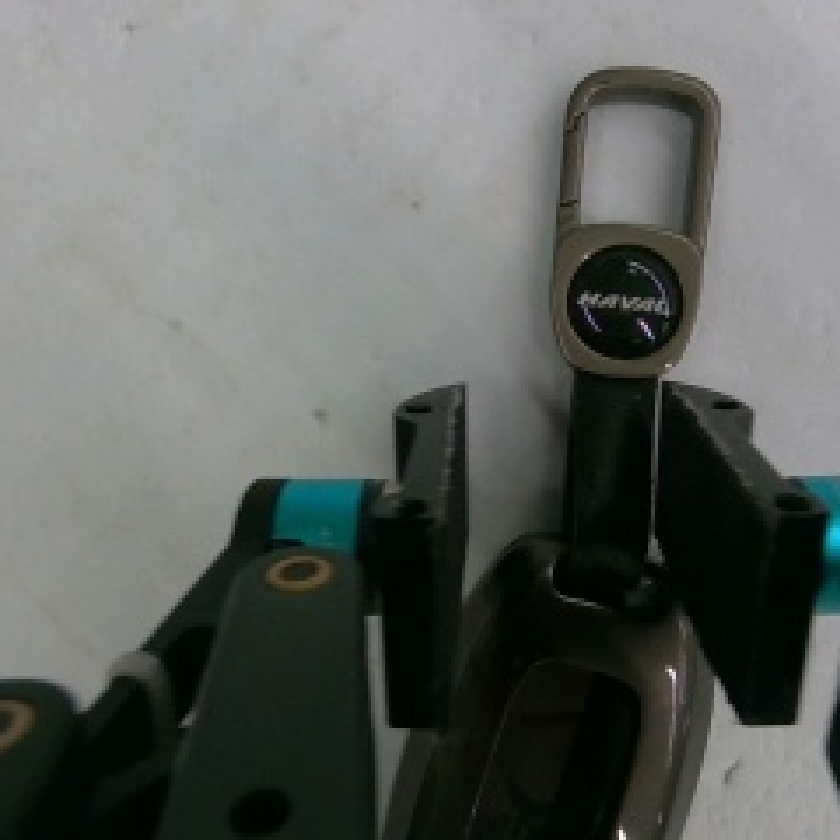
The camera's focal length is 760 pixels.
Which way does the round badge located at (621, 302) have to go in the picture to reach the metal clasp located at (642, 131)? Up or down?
Up.
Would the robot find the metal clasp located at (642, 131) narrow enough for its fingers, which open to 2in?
Yes.
